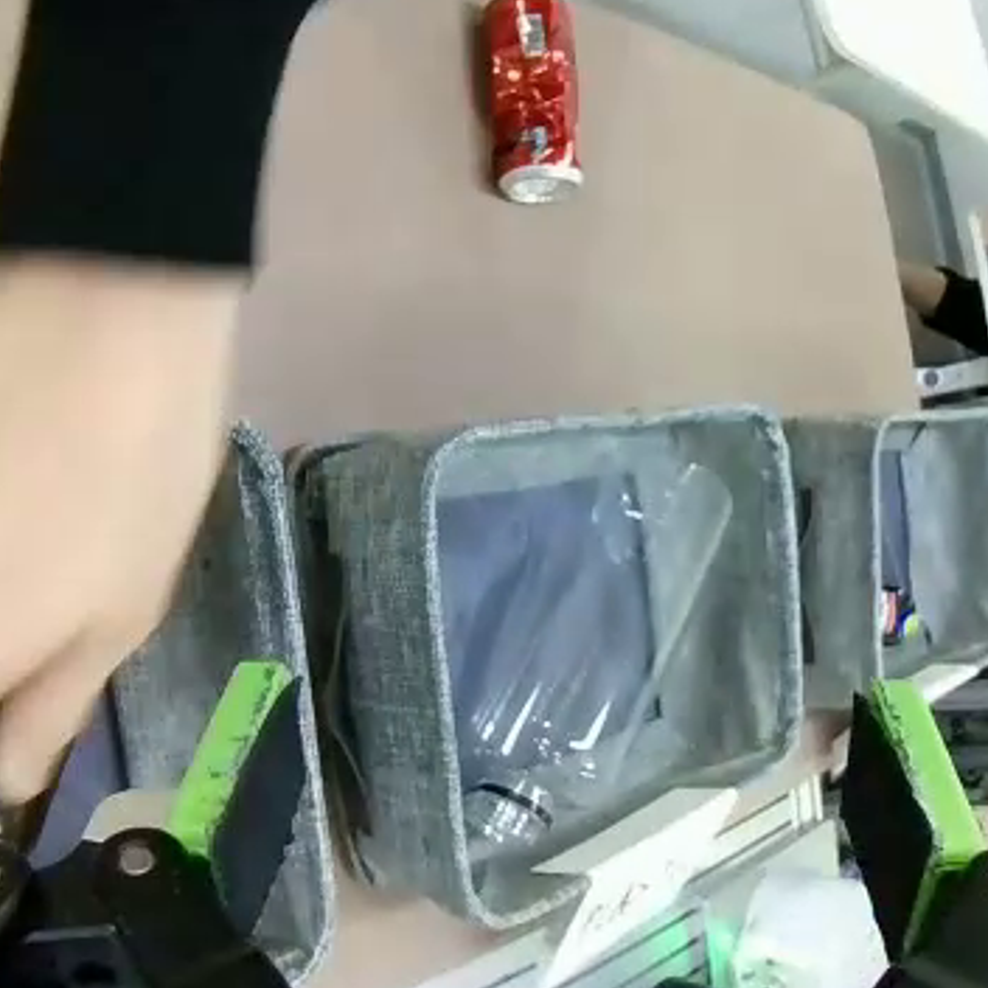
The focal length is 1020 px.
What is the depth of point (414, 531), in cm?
40.4
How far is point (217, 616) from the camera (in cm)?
37.7
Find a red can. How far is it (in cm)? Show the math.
Pixel: (529, 37)
Edge pixels: (491, 98), (575, 91)
Size in the image = √((575 − 491)² + (98 − 91)²) = 84 px
Physical size ≈ 5.1 cm
Depth = focal length × physical size / size in the image = 1020 × 5.1 / 84 = 61.9 cm
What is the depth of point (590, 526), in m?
0.605
